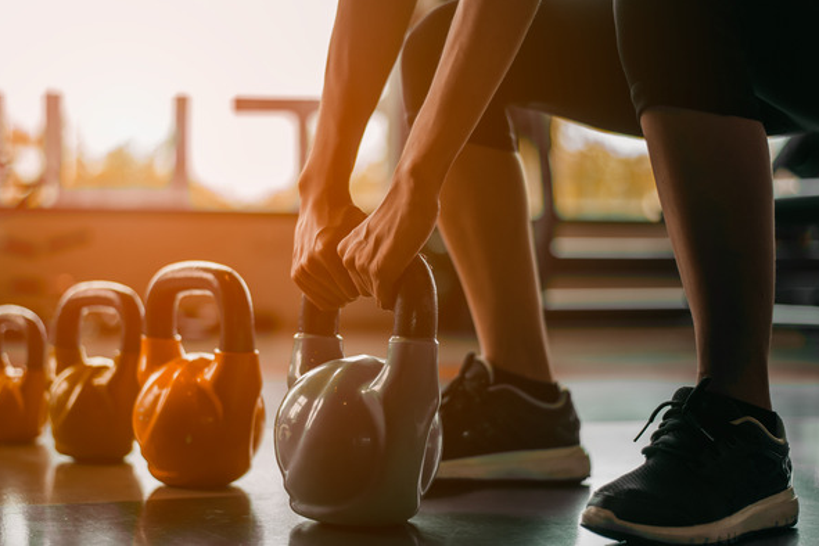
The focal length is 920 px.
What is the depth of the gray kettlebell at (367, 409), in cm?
80.0
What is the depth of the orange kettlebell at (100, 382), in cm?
117.6
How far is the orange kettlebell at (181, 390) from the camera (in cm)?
100.8
